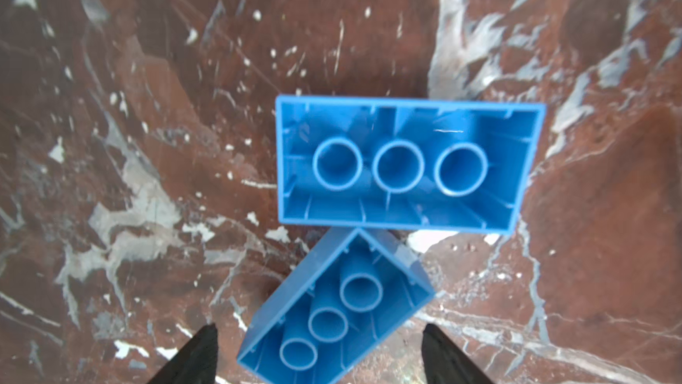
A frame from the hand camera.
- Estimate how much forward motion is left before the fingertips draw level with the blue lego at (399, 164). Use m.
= 0.007
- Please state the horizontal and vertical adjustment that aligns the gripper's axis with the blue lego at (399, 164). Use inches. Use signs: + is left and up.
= -0.9, 2.4
